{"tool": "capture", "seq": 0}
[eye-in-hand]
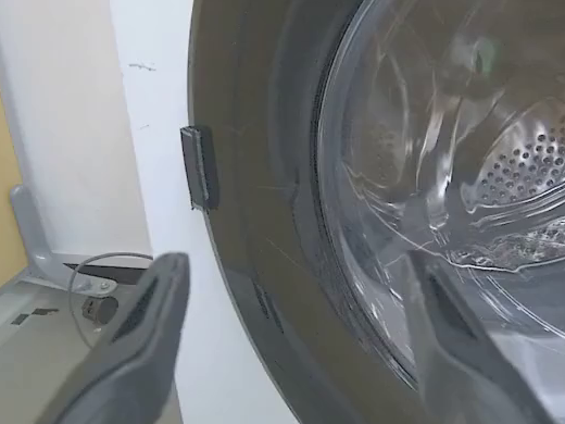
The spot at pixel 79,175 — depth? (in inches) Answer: 42.3
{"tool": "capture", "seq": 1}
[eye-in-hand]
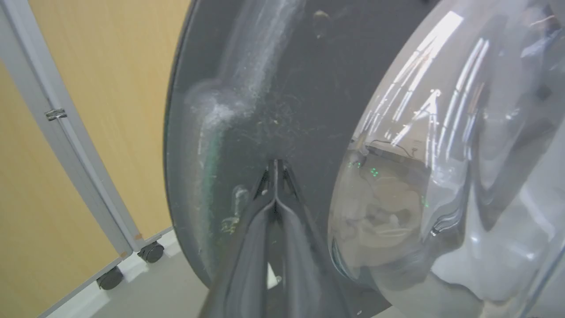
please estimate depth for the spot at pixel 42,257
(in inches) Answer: 17.3
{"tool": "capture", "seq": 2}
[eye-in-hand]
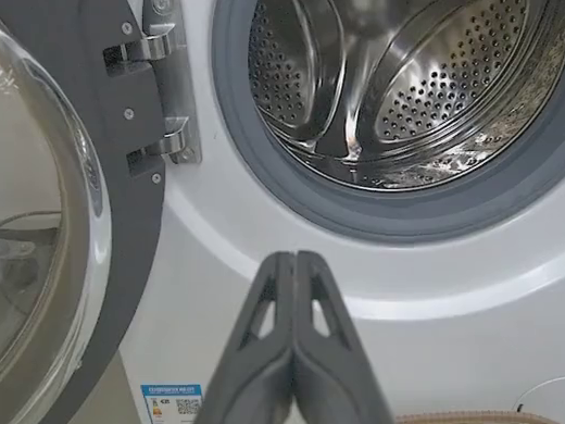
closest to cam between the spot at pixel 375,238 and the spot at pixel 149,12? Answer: spot at pixel 149,12
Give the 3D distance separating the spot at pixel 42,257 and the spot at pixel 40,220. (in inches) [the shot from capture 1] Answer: 3.6
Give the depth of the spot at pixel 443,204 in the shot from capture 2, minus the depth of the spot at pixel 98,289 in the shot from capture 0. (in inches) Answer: -22.5
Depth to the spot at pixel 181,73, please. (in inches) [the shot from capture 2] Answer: 17.0
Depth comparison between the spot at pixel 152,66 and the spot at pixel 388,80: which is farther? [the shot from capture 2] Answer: spot at pixel 388,80
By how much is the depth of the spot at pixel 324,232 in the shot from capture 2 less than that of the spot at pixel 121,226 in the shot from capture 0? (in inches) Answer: 23.5
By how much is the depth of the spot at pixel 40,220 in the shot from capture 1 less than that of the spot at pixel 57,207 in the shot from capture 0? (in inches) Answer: 27.1
